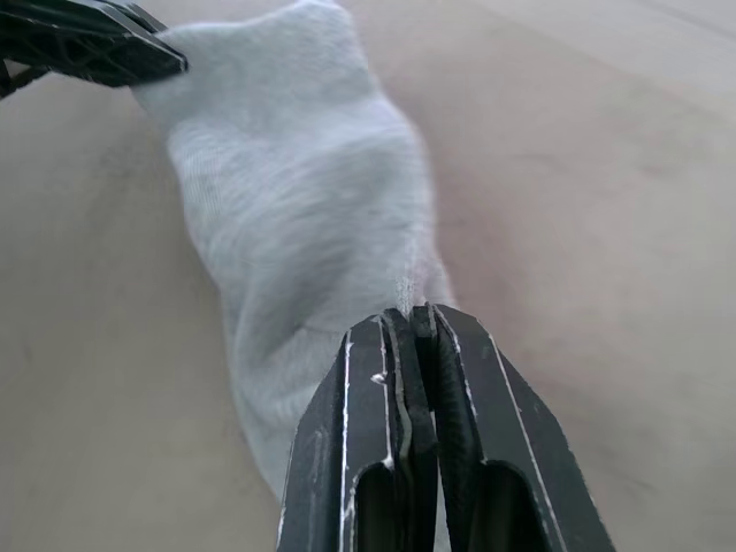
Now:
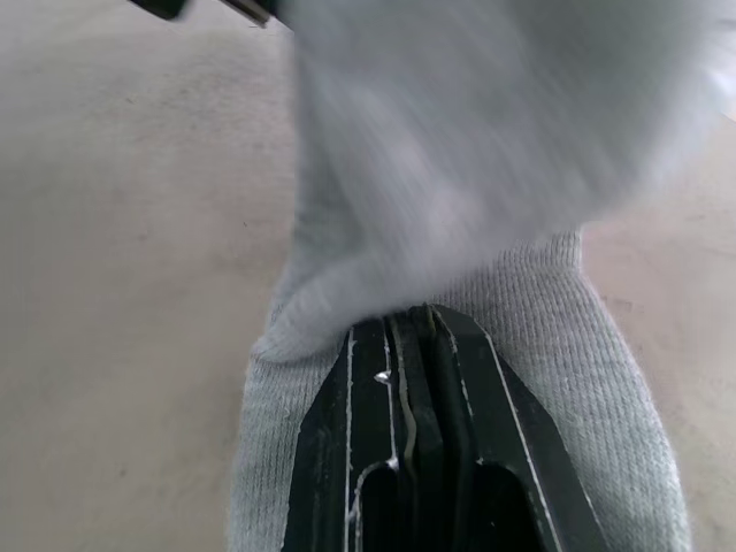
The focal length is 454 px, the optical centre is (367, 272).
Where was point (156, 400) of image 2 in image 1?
[188, 399]
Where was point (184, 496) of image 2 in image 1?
[223, 445]
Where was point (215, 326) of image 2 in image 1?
[207, 342]
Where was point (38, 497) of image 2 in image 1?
[144, 473]
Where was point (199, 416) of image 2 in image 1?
[216, 399]
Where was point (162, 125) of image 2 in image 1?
[121, 210]
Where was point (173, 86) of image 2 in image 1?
[116, 174]
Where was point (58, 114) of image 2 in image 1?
[43, 227]
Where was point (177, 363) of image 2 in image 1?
[193, 373]
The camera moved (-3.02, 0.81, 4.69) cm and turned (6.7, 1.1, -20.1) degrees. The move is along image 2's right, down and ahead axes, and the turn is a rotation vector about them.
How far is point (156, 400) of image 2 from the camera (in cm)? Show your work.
In image 1: (188, 399)
Lens distortion: small
With the camera's turn undone = (188, 399) rotated by (-6.7, -1.1, 20.1) degrees = (128, 384)
Disparity in x = 128 − 156 = -28 px
Pixels from centre = 128 − 367 = -239 px
Depth = (focal length × move right − pixels from centre × move ahead) / disparity = (454 × (-3.02) − (-239) × 4.69) / (-28) = (-1371.08 − (-1120.91)) / (-28) = -250.17 / (-28) = 8.9 cm
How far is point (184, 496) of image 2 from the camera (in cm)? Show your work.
In image 1: (223, 445)
Lens distortion: small
With the camera's turn undone = (223, 445) rotated by (-6.7, -1.1, 20.1) degrees = (143, 443)
Disparity in y = 443 − 496 = -53 px
Pixels from centre = 443 − 272 = 171 px
Depth = (focal length × move down − pixels from centre × move ahead) / disparity = (454 × 0.81 − 171 × 4.69) / (-53) = (367.74 − 801.99) / (-53) = -434.25 / (-53) = 8.2 cm
